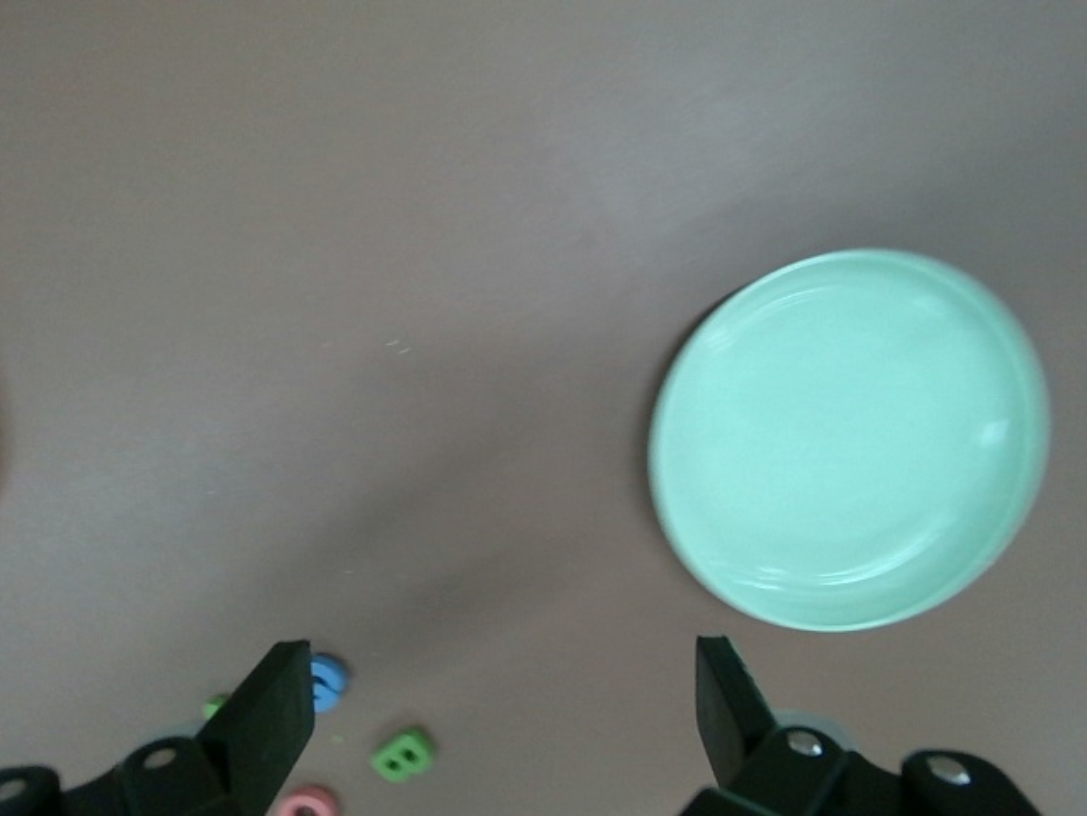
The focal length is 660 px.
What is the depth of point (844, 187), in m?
0.335
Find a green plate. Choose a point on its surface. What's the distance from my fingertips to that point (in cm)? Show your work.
Where the fingertips would meet: at (503, 650), depth ≈ 16.4 cm
Green plate: at (848, 442), depth ≈ 35.4 cm
Ahead = object depth - fingertip depth = 35.4 - 16.4 = 19.0 cm
Right of the fingertips ≈ 17.4 cm
Down from the fingertips ≈ -4.2 cm
Straight-line distance = sqrt(ahead^2 + right^2 + down^2) = sqrt(19.0^2 + 17.4^2 + (-4.2)^2) = 26.1 cm
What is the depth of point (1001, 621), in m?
0.377
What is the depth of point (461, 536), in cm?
36.8
